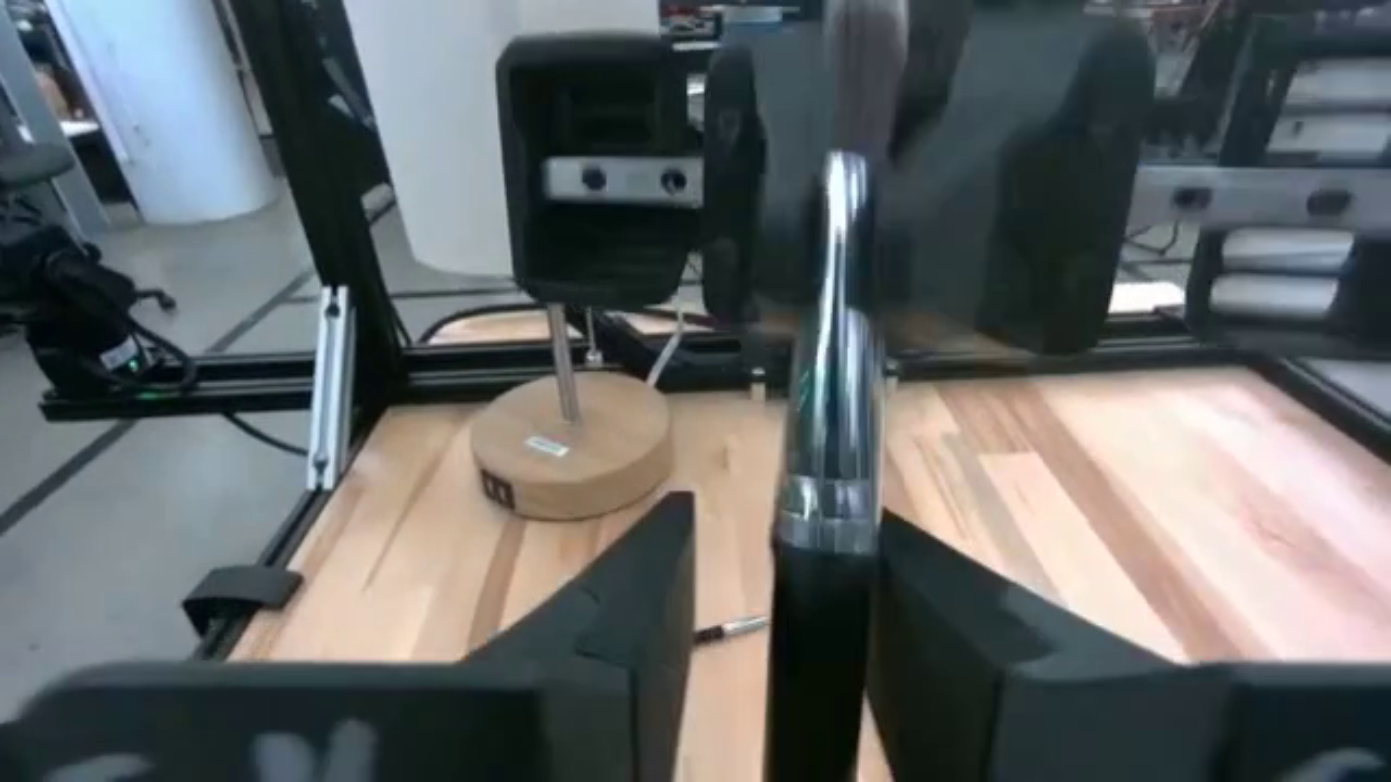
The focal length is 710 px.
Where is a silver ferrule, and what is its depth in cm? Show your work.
Pixel: (829, 485)
Opposite edges: (824, 550), (860, 157)
Apparent span = √((860 − 824)² + (550 − 157)²) = 395 px
Real span ≈ 4.8 cm
Depth = focal length × real span ÷ apparent span = 710 × 4.8 ÷ 395 = 8.6 cm
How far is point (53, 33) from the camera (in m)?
3.288
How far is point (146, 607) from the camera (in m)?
1.544
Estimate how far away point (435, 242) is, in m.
0.370
